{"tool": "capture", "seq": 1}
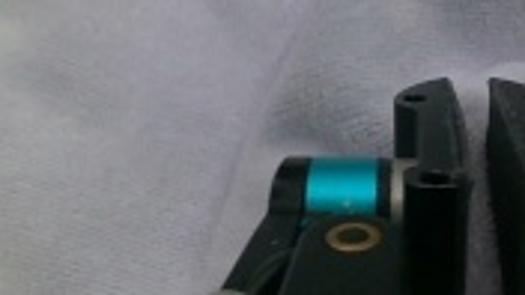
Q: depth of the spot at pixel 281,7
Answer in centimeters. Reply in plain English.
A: Relative to the camera, the spot at pixel 281,7 sits at a depth of 15.9 cm.
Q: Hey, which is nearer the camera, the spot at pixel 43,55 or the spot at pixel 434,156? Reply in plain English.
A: In this photo, of the spot at pixel 43,55 and the spot at pixel 434,156, the one closer to the camera is the spot at pixel 434,156.
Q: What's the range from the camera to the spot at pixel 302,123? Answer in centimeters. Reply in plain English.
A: The spot at pixel 302,123 is at a depth of 12.6 cm.
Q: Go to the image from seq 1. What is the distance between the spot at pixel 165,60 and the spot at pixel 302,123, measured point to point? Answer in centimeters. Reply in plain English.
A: In the real scene, the spot at pixel 165,60 and the spot at pixel 302,123 are separated by 4.7 cm, point to point.
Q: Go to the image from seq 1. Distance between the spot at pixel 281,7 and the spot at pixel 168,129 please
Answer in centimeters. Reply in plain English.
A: Going straight from the spot at pixel 281,7 to the spot at pixel 168,129 covers 4.0 cm.
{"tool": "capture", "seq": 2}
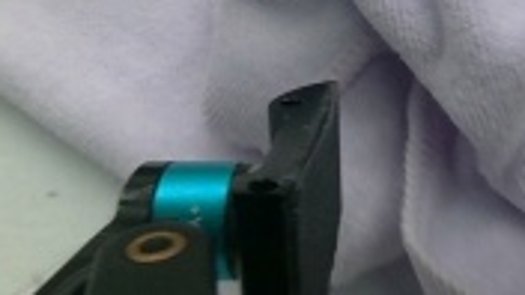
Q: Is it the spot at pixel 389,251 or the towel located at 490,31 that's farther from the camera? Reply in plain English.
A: Of the spot at pixel 389,251 and the towel located at 490,31, the more distant from the viewpoint is the spot at pixel 389,251.
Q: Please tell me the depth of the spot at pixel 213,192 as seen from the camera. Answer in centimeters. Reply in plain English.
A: The z-distance from the camera to the spot at pixel 213,192 is 8.4 cm.
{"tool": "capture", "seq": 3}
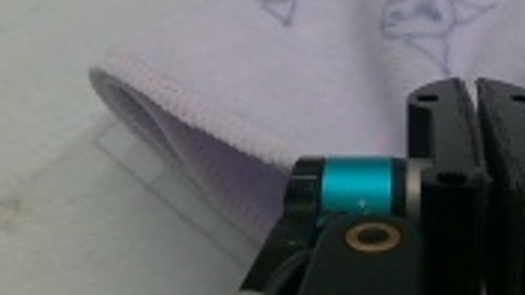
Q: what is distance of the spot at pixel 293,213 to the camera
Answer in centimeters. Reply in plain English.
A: Judging by eye, the spot at pixel 293,213 is 8.5 cm from the camera.
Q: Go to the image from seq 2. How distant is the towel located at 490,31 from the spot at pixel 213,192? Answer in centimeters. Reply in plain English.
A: Measured in 3D, the distance from the spot at pixel 213,192 to the towel located at 490,31 is 5.4 cm.
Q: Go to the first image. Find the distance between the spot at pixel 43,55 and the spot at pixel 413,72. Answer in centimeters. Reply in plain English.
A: The estimated distance from the spot at pixel 413,72 to the spot at pixel 43,55 is 8.9 cm.
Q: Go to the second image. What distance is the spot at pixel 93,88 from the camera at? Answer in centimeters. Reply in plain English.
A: The spot at pixel 93,88 has a depth from the camera of 18.5 cm.
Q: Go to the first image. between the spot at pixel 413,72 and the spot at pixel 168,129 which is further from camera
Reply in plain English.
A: Measured from the camera, the farther of the spot at pixel 413,72 and the spot at pixel 168,129 is the spot at pixel 168,129.
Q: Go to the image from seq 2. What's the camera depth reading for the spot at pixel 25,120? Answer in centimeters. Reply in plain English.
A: The distance from the camera to the spot at pixel 25,120 comes out to 18.4 cm.
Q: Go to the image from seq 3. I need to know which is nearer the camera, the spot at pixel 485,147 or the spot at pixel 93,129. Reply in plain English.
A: Between the spot at pixel 485,147 and the spot at pixel 93,129, the one that comes first in depth is the spot at pixel 485,147.
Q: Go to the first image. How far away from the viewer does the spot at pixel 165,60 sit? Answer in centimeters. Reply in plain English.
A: The distance from the camera to the spot at pixel 165,60 comes out to 15.9 cm.
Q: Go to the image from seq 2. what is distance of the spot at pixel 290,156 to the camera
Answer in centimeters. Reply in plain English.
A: The picture puts the spot at pixel 290,156 at a depth of 8.2 cm.
